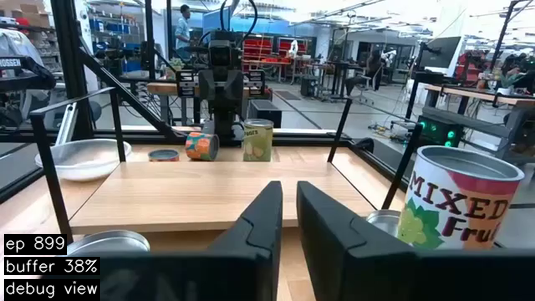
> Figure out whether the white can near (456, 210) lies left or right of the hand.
Pretty sure it's right.
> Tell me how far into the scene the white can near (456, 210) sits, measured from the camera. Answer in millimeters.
It's 182mm away.
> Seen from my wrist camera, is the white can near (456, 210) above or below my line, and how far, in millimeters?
Roughly 46mm down.
